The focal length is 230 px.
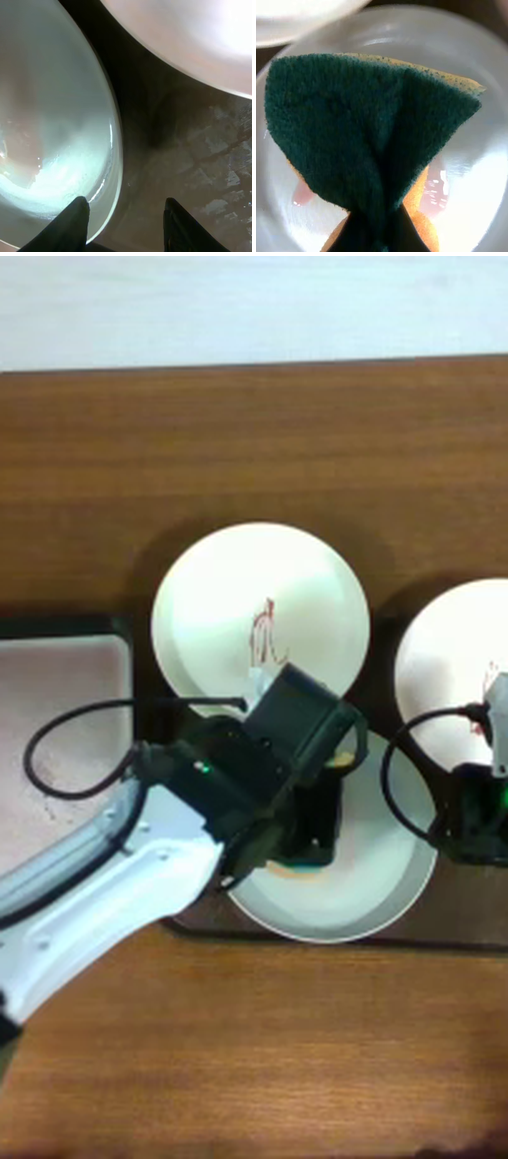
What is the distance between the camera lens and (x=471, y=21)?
142 millimetres

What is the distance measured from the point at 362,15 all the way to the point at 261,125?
0.272 ft

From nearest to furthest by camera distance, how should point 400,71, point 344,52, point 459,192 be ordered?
1. point 400,71
2. point 344,52
3. point 459,192

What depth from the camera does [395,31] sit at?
13.3 centimetres

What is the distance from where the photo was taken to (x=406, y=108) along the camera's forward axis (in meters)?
0.074

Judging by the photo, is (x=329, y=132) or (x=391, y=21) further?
(x=391, y=21)

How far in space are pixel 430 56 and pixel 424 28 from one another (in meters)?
0.017

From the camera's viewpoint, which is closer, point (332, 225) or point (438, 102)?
point (438, 102)

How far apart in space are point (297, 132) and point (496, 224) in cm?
15.2

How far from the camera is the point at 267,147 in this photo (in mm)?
124

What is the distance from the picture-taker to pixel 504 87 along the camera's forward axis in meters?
0.150

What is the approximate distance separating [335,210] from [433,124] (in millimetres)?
92

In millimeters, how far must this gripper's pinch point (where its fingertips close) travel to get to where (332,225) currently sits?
56

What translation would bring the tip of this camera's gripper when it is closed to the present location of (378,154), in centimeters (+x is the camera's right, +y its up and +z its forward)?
(0.0, 2.4, -1.8)

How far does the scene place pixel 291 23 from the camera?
0.116 metres

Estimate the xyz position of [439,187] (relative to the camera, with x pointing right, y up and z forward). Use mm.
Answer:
(37, -40, 147)

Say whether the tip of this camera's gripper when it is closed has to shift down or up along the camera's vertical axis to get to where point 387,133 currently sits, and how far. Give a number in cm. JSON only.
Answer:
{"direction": "up", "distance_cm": 3.2}

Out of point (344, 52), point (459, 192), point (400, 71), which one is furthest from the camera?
point (459, 192)

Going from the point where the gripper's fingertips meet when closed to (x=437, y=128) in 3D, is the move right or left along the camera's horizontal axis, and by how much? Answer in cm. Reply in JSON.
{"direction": "right", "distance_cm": 1.9}

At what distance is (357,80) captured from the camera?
0.070 meters

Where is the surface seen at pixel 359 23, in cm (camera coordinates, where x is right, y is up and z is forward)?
(-1.3, 5.8, 12.8)

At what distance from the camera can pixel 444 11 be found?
0.137m

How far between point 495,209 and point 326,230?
114 mm

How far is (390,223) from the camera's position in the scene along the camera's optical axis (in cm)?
7.8

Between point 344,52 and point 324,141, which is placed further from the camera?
point 344,52

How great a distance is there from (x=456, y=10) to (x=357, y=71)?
4.05 inches

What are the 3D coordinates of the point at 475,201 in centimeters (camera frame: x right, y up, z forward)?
(6.3, -5.1, 15.3)
